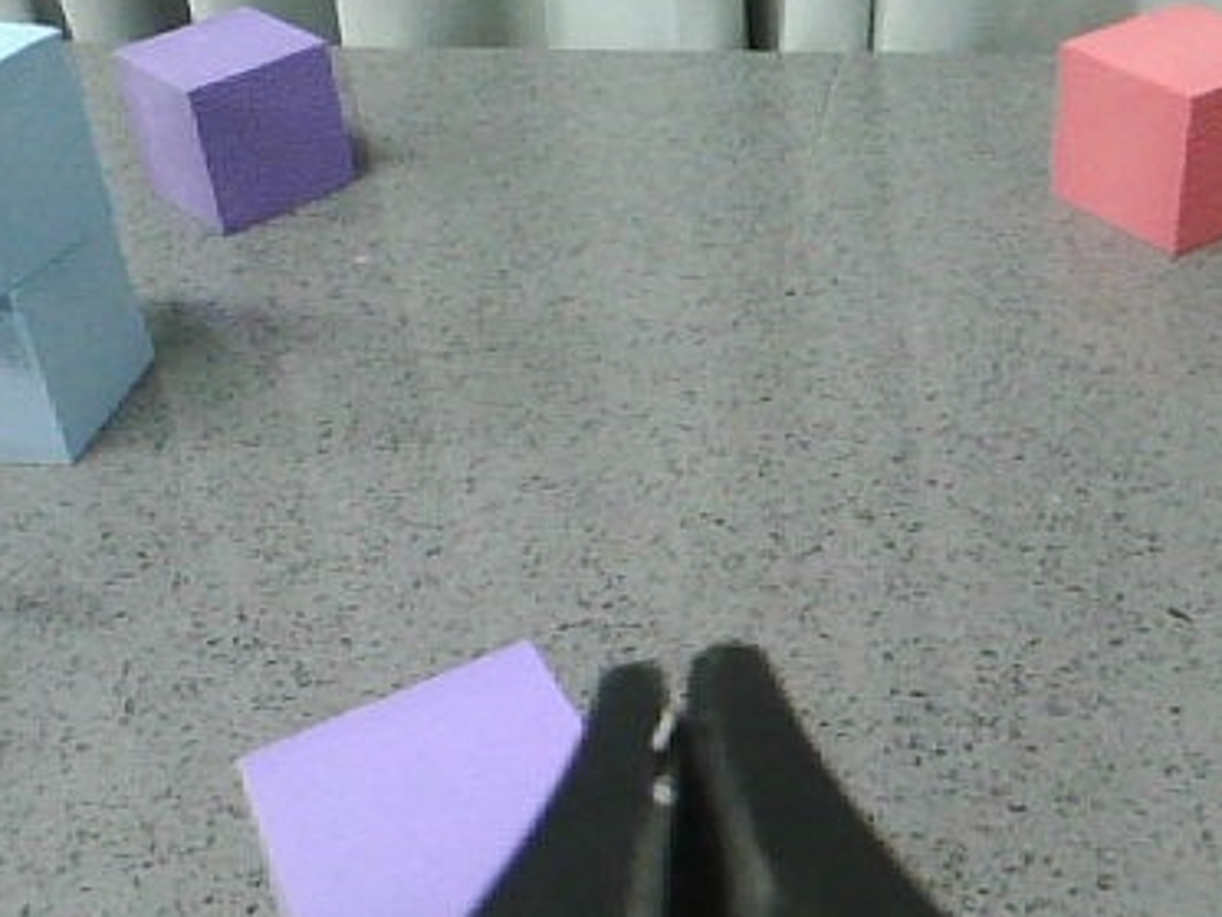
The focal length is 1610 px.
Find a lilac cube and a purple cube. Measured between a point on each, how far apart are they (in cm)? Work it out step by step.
Lilac cube: pixel (399, 803), depth ≈ 29.4 cm
Purple cube: pixel (231, 96), depth ≈ 59.6 cm
Difference across the image ≈ 20.6 cm
Depth difference = 59.6 − 29.4 = 30.2 cm
Straight-line distance = √(difference across the image² + depth difference²) = √(20.6² + 30.2²) = 36.6 cm
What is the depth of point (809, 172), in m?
0.63
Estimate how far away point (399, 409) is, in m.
0.51
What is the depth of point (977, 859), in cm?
34.9
